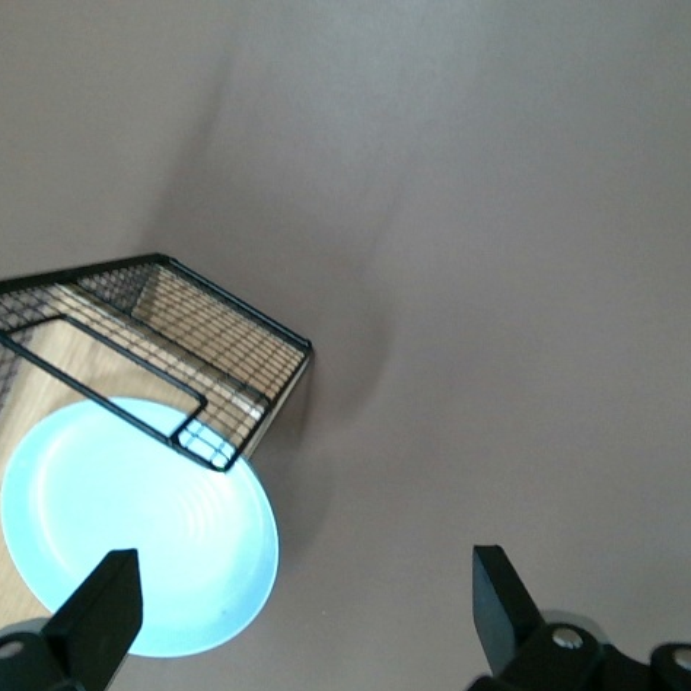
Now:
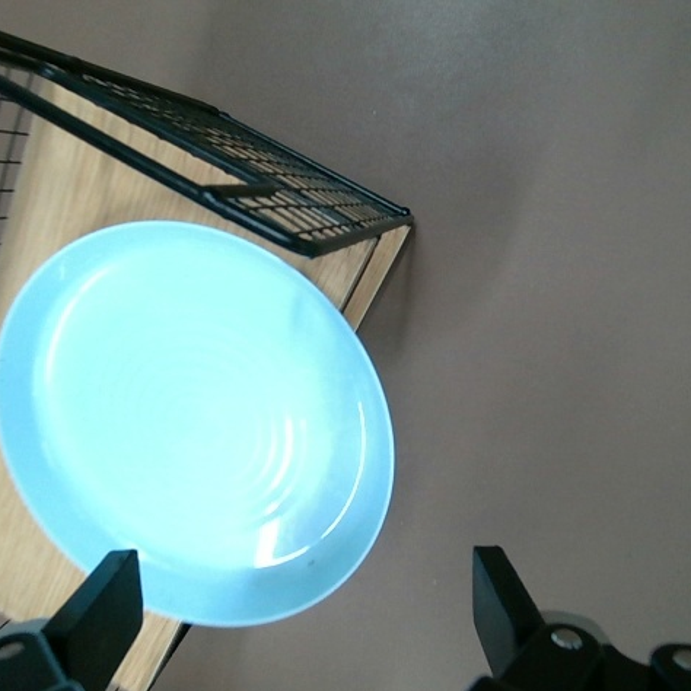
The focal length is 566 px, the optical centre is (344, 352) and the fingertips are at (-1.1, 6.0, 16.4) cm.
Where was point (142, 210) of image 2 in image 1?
[116, 379]
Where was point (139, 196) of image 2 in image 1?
[115, 370]
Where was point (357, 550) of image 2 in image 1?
[256, 604]
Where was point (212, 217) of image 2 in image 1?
[165, 389]
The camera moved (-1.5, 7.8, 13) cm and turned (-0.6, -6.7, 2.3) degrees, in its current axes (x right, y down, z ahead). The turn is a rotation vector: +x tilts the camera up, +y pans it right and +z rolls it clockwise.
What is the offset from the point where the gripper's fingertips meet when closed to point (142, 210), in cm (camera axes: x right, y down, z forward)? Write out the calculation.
Same point in image 1: (116, 379)
Lens distortion: small
Without the rotation = (116, 379) rotated by (0.6, 6.7, -2.3) degrees = (191, 380)
Shift in y = 380 - 210 = 170 px
Pixels from centre = 380 - 352 = 28 px
Depth = (focal length * move down - pixels from centre * move ahead) / shift = (566 * 7.8 - 28 * 13) / 170 = (4414.8 - 364) / 170 = 4050.8 / 170 = 23.8 cm
Right of the camera = (x - centre x) * depth / focal length = (142 - 344) * 23.8 / 566 = -8.5 cm
Down from the camera = (y - centre y) * depth / focal length = (210 - 352) * 23.8 / 566 = -6.0 cm
Offset = (right, down, depth) - fingertips = (-8.5, -6.0, 23.8) - (-1.1, 6.0, 16.4) = (-7.4, -12.0, 7.4) cm
Between the fingers? no
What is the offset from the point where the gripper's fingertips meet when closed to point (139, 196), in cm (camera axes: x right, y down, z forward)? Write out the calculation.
Same point in image 1: (115, 370)
Lens distortion: small
Without the rotation = (115, 370) rotated by (0.6, 6.7, -2.3) degrees = (190, 371)
Shift in y = 371 - 196 = 175 px
Pixels from centre = 371 - 352 = 19 px
Depth = (focal length * move down - pixels from centre * move ahead) / shift = (566 * 7.8 - 19 * 13) / 175 = (4414.8 - 247) / 175 = 4167.8 / 175 = 23.8 cm
Right of the camera = (x - centre x) * depth / focal length = (139 - 344) * 23.8 / 566 = -8.6 cm
Down from the camera = (y - centre y) * depth / focal length = (196 - 352) * 23.8 / 566 = -6.6 cm
Offset = (right, down, depth) - fingertips = (-8.6, -6.6, 23.8) - (-1.1, 6.0, 16.4) = (-7.5, -12.6, 7.4) cm
Between the fingers? no
